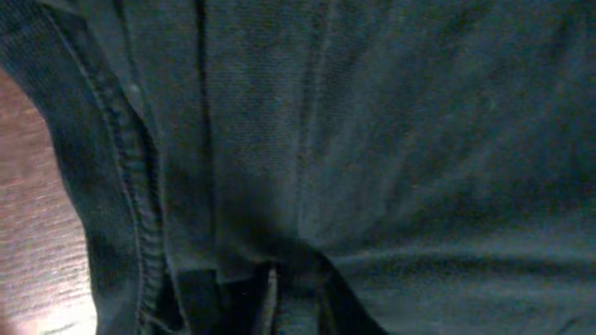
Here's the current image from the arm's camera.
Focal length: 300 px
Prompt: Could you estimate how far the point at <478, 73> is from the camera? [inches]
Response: 3.8 in

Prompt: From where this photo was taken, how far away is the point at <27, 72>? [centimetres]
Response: 7.6 cm

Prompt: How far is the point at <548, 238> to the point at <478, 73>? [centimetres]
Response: 7.5 cm

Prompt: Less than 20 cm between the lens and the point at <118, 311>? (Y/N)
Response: Y

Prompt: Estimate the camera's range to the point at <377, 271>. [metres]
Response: 0.109 m

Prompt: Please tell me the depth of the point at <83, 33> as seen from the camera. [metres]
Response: 0.076 m

